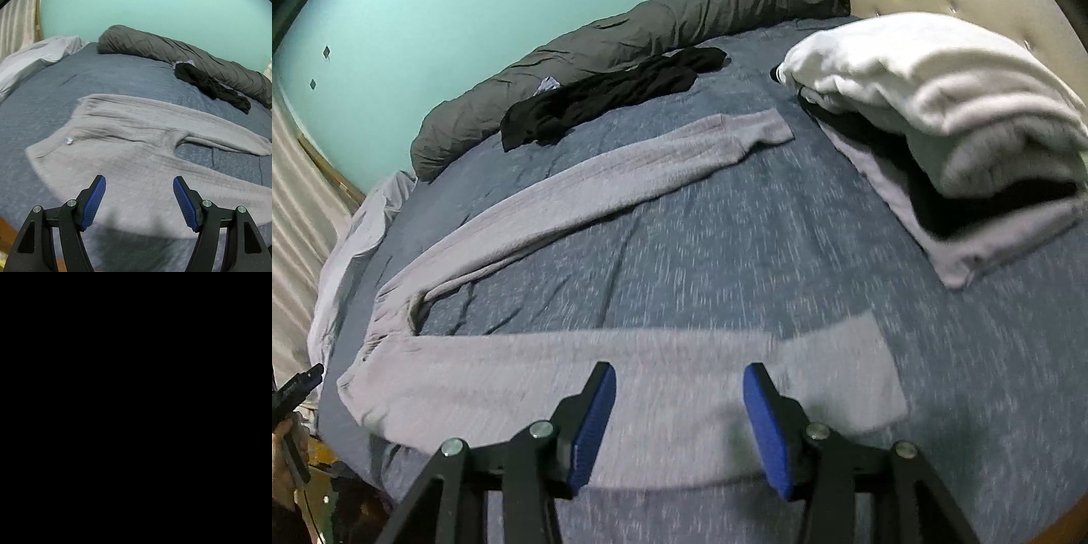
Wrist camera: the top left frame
> Distance between the point at (146, 237) and the blue bedspread near (33, 109) please
No need to be exact.
0.54 meters.
> Along the viewing direction, how far away is the blue bedspread near (33, 109)? No need to be exact.
0.37 meters.
> Range to the point at (181, 224)? No need to be exact.
0.21 meters.
> Q: distance between the point at (170, 162) and the point at (227, 194)? No need to be exact.
0.19 meters.
> What's the distance from my viewpoint to the point at (170, 162)? No need to be exact.
0.31 meters.
